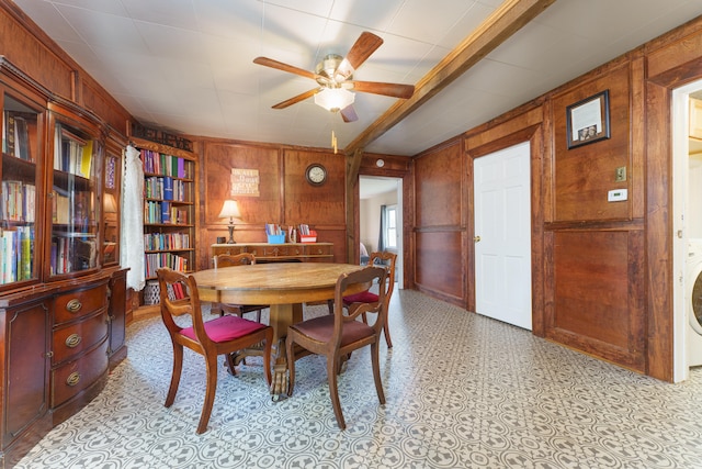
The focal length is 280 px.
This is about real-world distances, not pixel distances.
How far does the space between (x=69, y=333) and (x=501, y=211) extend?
3893mm

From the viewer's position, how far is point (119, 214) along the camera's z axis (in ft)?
8.46

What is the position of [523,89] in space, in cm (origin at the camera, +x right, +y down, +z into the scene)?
(164, -137, 262)

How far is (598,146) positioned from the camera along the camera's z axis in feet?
7.52

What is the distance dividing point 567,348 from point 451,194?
2.33 m

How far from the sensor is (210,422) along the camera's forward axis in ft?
5.10

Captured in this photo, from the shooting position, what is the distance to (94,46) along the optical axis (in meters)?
2.05

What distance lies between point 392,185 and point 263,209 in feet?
14.6

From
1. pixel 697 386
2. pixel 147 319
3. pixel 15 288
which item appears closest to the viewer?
pixel 15 288

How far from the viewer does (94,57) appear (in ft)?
7.16

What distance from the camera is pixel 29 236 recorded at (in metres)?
1.48

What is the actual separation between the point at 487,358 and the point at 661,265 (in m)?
1.37

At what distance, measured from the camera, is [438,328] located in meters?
3.03

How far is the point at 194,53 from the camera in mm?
2102

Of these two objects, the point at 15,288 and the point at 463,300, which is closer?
the point at 15,288

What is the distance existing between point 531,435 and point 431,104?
284 centimetres

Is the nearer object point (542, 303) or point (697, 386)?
point (697, 386)

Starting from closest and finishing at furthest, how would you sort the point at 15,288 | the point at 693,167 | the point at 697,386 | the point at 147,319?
the point at 15,288 → the point at 697,386 → the point at 693,167 → the point at 147,319

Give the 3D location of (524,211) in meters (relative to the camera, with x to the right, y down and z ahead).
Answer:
(1.87, -0.25, 2.98)

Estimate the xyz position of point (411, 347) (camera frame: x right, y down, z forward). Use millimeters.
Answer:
(554, 1029, 2516)

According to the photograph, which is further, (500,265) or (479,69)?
(500,265)

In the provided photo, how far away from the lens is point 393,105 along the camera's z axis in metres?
2.98

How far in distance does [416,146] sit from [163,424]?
4.35 metres
